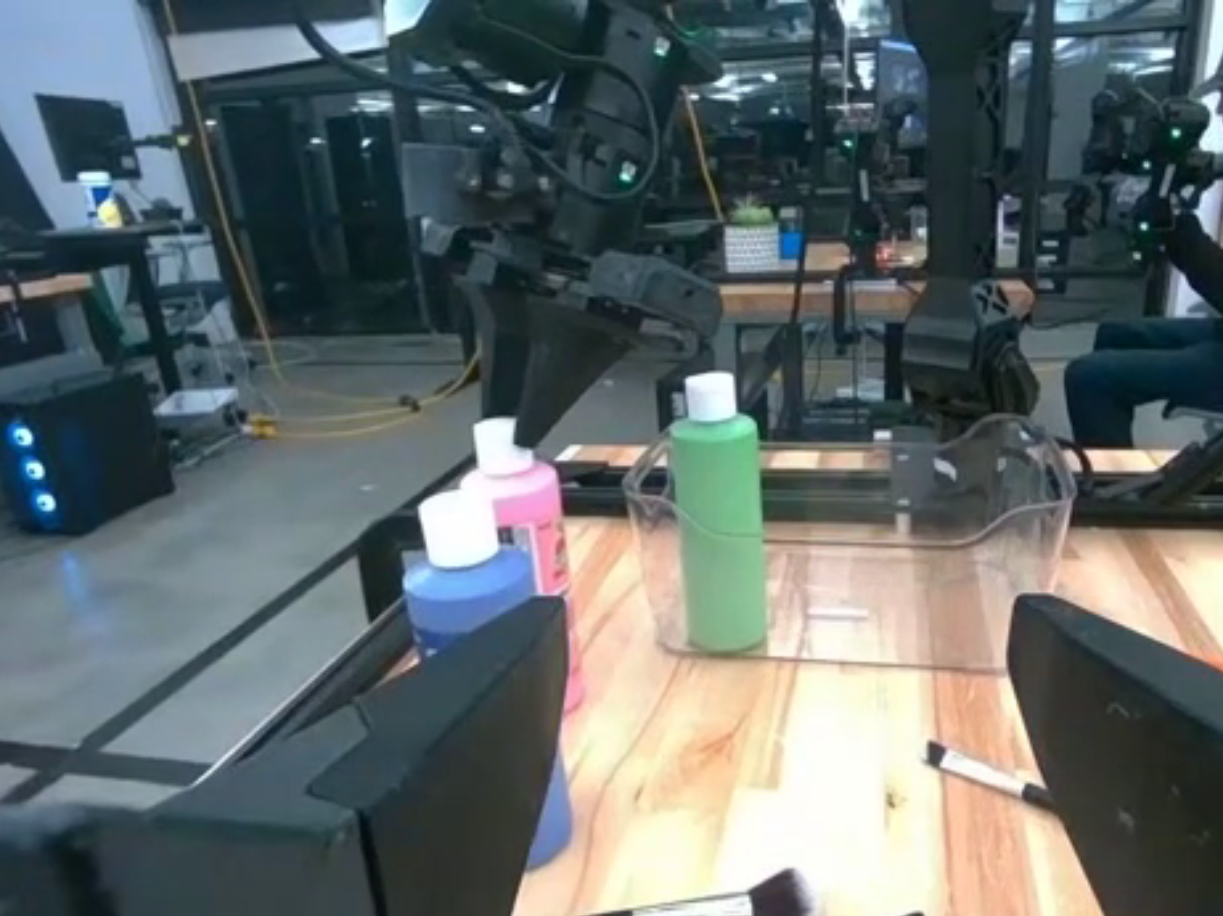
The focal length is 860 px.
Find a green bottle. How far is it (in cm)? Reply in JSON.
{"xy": [716, 446], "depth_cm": 46.3}
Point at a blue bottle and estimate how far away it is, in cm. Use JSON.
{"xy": [469, 581], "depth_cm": 32.2}
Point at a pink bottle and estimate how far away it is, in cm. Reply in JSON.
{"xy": [522, 485], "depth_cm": 42.2}
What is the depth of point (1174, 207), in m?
1.782
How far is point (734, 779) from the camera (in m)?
0.415
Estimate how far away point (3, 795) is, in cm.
167.5
